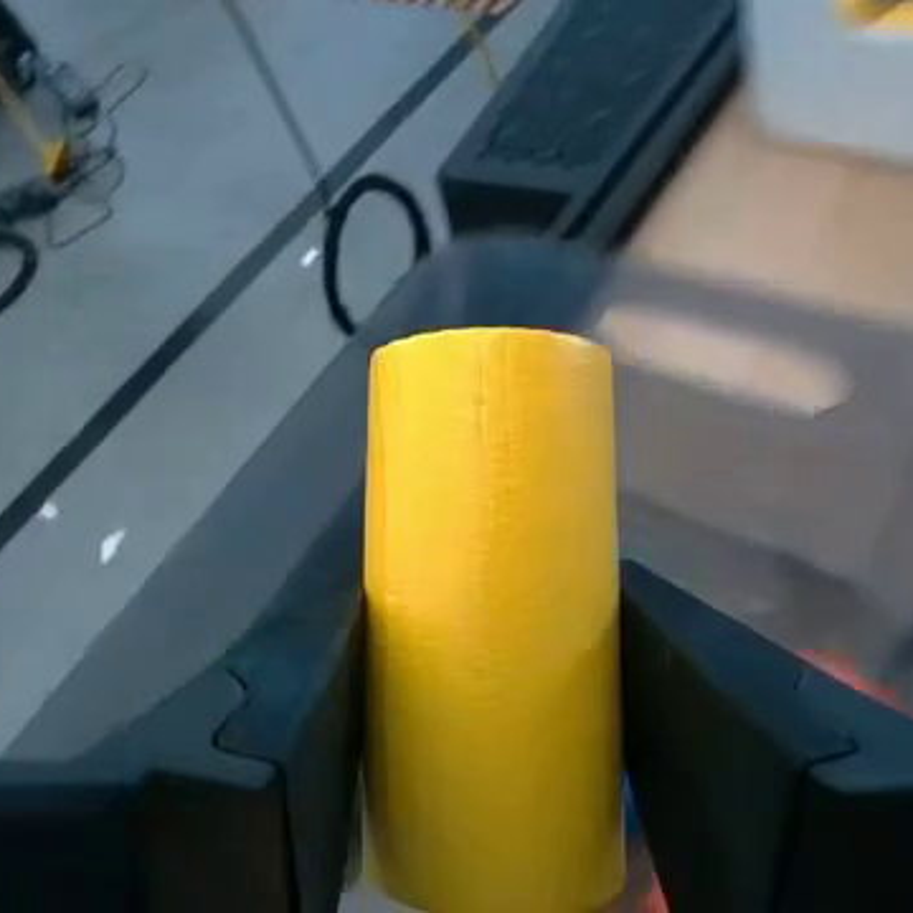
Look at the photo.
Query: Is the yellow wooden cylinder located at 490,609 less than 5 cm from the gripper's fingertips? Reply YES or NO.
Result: YES
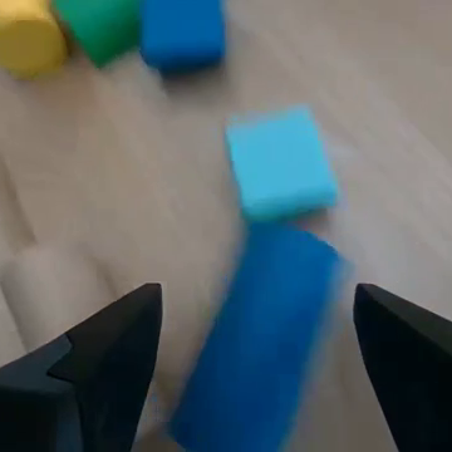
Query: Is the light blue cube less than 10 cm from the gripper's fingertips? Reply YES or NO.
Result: YES
